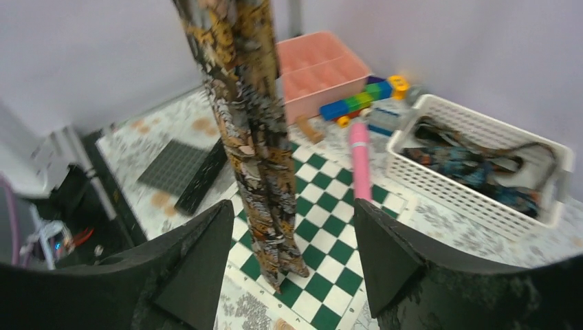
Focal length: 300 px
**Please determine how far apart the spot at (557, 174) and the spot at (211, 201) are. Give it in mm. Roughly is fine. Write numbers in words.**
Six hundred fifty-four millimetres

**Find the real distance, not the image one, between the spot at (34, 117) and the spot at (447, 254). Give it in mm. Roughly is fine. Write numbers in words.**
Nine hundred two millimetres

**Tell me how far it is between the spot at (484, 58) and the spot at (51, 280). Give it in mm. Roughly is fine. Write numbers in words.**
Seven hundred thirty-two millimetres

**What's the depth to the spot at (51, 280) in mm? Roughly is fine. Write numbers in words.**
Forty-three millimetres

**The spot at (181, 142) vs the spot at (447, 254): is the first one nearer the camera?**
Nope

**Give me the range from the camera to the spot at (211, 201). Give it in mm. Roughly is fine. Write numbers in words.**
Six hundred five millimetres

